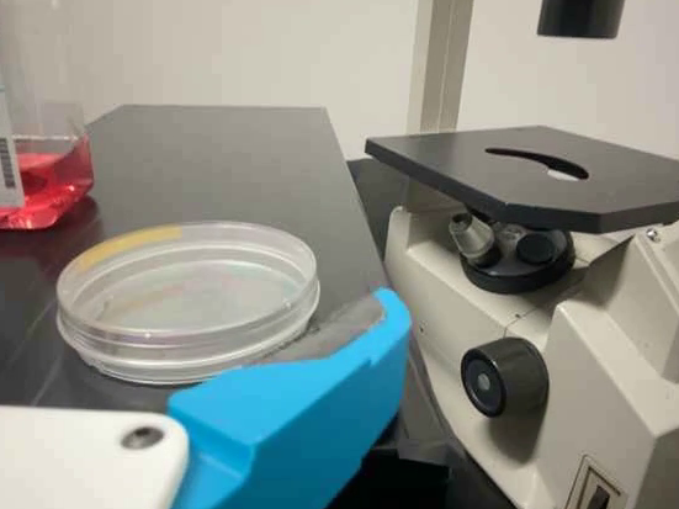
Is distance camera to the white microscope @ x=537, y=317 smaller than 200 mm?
No
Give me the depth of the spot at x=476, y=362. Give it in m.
0.320 m
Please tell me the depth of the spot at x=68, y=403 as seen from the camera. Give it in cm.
16.9 cm
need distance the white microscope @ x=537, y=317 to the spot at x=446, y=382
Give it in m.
0.092 m
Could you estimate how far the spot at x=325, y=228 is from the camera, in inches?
11.9 in
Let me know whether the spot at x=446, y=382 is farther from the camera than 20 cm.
Yes
